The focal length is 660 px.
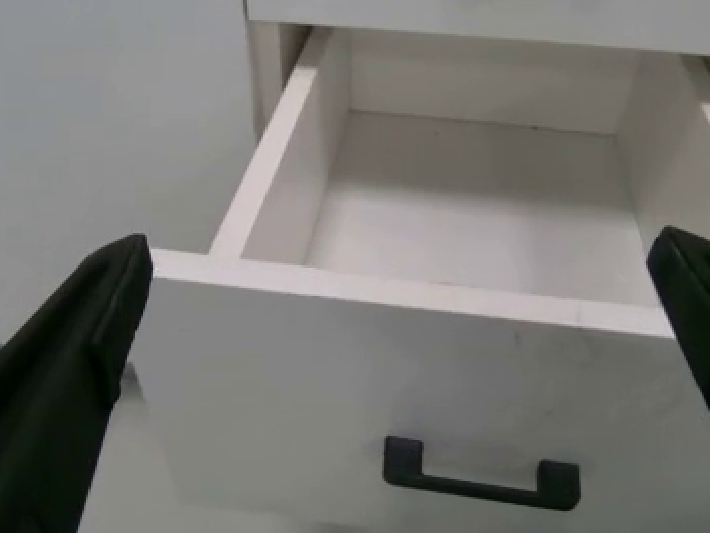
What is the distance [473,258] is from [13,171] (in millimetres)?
425

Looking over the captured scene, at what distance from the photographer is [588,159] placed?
2.193 ft

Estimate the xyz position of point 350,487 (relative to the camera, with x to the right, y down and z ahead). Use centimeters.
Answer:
(-0.2, 13.0, 38.1)

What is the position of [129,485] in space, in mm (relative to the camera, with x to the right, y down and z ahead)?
(-263, 257, 759)

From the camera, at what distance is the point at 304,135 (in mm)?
500

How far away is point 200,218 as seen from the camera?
61.1cm

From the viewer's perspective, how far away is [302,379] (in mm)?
322

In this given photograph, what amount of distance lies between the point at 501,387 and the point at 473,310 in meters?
0.050

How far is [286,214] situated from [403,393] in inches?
7.52

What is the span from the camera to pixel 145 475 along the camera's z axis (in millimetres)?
768

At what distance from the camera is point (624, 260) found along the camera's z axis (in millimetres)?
560

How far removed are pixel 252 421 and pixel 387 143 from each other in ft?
1.301

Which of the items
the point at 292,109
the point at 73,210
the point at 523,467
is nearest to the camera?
the point at 523,467

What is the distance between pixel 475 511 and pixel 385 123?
0.434 m

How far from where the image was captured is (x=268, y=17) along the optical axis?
0.485 m

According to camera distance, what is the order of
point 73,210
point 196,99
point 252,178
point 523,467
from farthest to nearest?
point 73,210, point 196,99, point 252,178, point 523,467

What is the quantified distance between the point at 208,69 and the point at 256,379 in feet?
0.947

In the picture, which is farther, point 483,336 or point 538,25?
point 538,25

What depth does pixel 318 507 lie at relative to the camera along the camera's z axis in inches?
15.75

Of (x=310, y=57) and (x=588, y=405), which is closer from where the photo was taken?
(x=588, y=405)

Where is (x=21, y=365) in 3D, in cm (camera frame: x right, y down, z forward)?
(-4.7, 1.4, 9.2)

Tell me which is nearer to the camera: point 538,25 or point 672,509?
point 672,509

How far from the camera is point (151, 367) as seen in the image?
0.328 m
